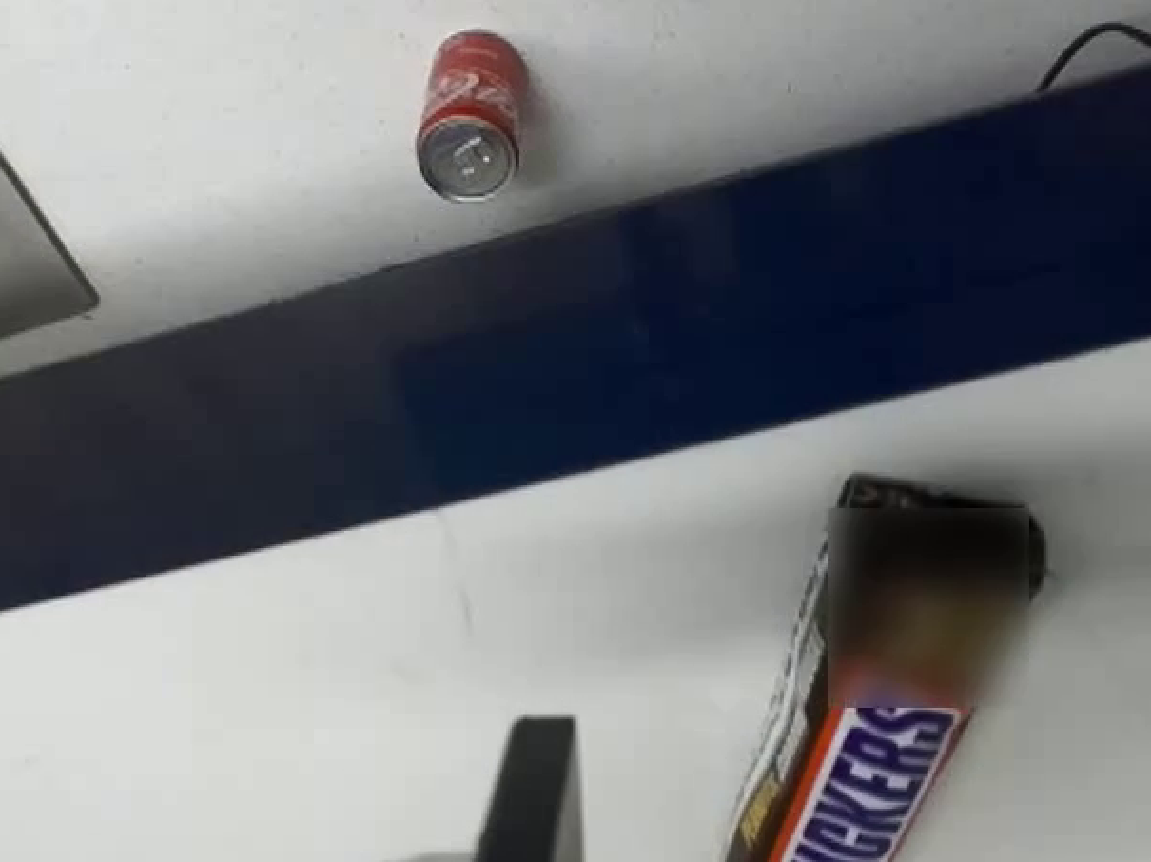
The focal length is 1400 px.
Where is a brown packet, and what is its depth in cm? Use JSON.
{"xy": [876, 737], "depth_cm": 22.2}
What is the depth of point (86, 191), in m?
0.901
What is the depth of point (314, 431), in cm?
23.7
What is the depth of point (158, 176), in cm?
89.4
